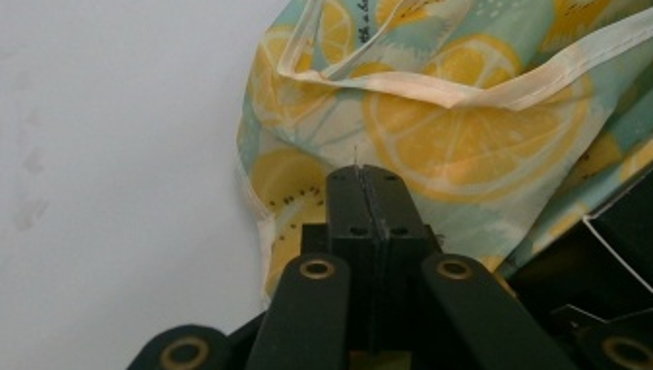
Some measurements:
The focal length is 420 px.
Pick the nearer of the surface at column 454, row 334 and the surface at column 186, row 215.
the surface at column 454, row 334
closest to cam between the surface at column 560, row 109 and the surface at column 285, row 330?
the surface at column 285, row 330
What's the z-distance of the surface at column 130, row 324 from the camera?
12.7 centimeters
Find the distance between the surface at column 163, row 14 and the camera.
19.2 centimeters
Guess how far the surface at column 299, row 76 is from the lens.
10.9 centimeters
